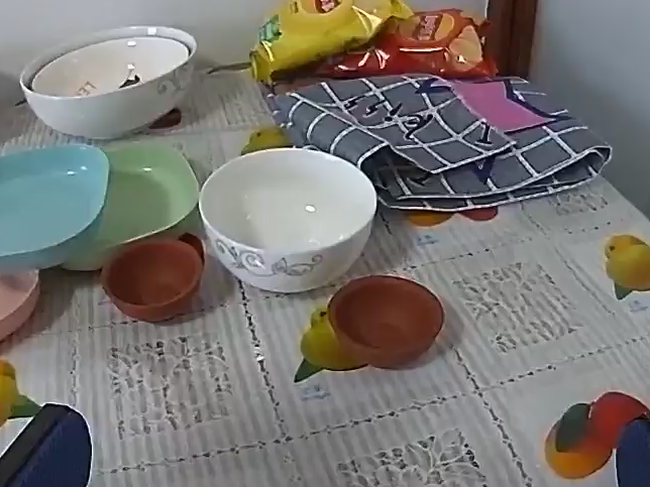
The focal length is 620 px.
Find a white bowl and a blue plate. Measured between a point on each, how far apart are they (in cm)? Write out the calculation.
White bowl: pixel (289, 219), depth ≈ 47.2 cm
Blue plate: pixel (19, 210), depth ≈ 44.5 cm
Gap across the image ≈ 21.7 cm
Depth gap = 47.2 − 44.5 = 2.7 cm
Straight-line distance = √(gap across the image² + depth gap²) = √(21.7² + 2.7²) = 21.9 cm
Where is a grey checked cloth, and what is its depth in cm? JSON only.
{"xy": [395, 114], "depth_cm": 57.5}
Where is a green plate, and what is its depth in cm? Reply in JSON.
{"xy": [148, 183], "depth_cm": 53.5}
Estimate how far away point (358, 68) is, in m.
0.678
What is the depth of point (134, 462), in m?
0.323
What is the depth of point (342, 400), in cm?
36.4
